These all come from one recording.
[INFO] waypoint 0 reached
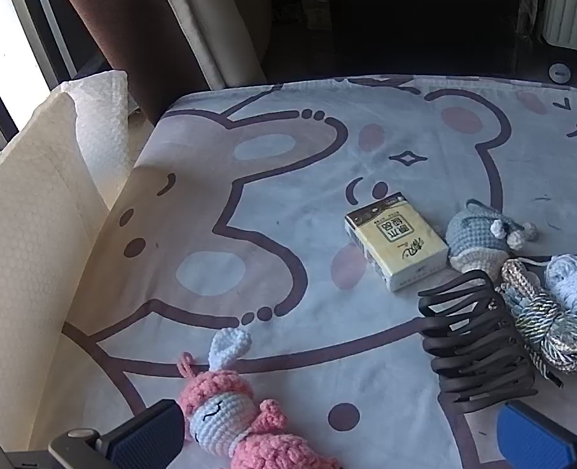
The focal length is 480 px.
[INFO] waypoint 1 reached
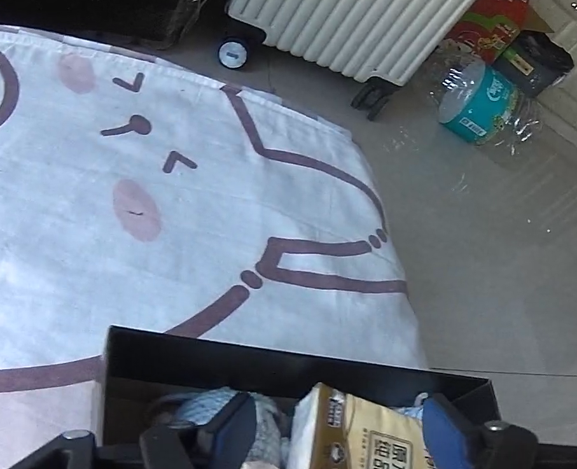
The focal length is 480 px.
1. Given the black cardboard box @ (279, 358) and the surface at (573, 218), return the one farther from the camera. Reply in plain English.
Out of the black cardboard box @ (279, 358) and the surface at (573, 218), the one further from the camera is the surface at (573, 218).
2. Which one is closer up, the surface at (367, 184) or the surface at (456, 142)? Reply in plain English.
Comparing the surface at (367, 184) and the surface at (456, 142), the smaller distance from the camera belongs to the surface at (367, 184).
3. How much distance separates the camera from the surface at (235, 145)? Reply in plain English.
In this image, the depth of the surface at (235, 145) is roughly 360 millimeters.
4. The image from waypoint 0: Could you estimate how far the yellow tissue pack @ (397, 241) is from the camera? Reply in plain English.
Measured from the camera, the yellow tissue pack @ (397, 241) is 360 millimeters away.
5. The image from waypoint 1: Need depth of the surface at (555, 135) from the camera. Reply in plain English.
Measured from the camera, the surface at (555, 135) is 1497 millimeters away.
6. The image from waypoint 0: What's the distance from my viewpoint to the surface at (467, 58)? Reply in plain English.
The surface at (467, 58) sits 803 millimeters from the camera.
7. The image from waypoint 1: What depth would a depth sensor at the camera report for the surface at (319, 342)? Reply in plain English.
The surface at (319, 342) is at a depth of 283 millimeters.
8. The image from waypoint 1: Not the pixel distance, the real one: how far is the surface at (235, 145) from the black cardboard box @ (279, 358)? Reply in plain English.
The 3D distance between the surface at (235, 145) and the black cardboard box @ (279, 358) comes to 211 millimeters.
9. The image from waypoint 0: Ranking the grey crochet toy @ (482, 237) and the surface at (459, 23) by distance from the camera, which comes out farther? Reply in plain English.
Between the grey crochet toy @ (482, 237) and the surface at (459, 23), the one lying at greater depth is the surface at (459, 23).
